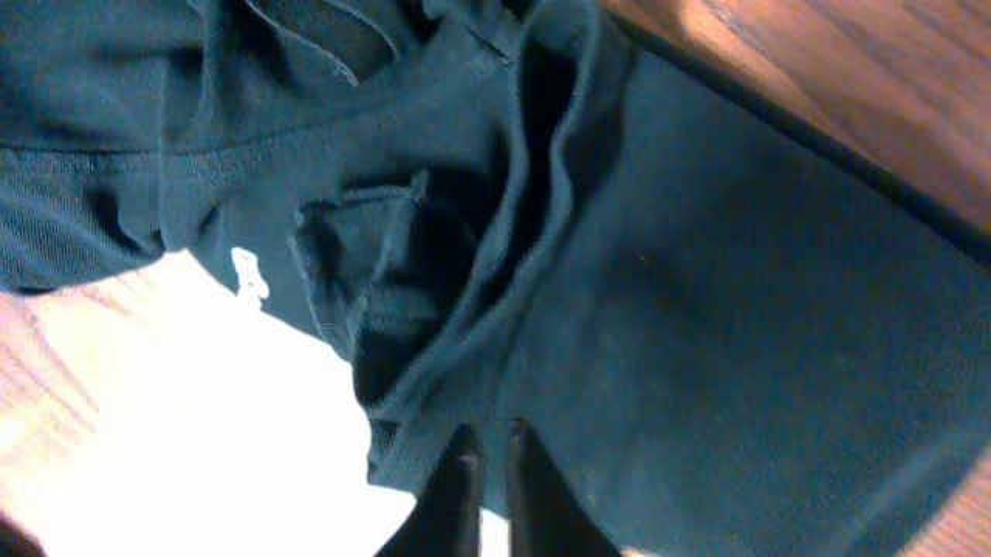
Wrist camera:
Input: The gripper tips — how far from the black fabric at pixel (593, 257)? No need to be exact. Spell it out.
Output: nine centimetres
